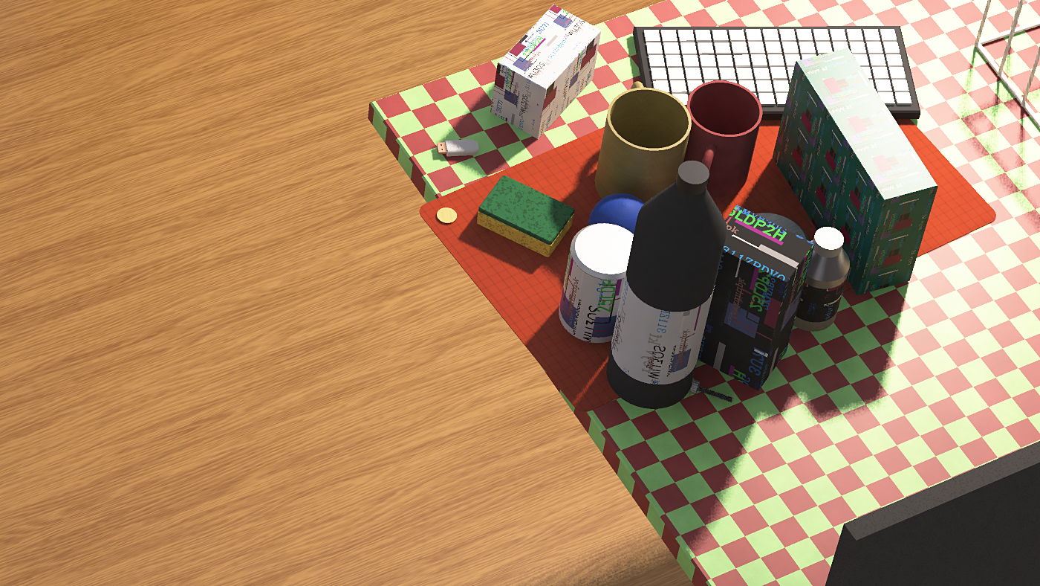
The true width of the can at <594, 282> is 0.2 feet.
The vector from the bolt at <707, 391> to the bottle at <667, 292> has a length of 0.6 feet.
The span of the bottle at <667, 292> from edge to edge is 0.3 feet.
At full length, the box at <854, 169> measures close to 0.8 feet.
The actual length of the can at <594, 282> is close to 0.4 feet.
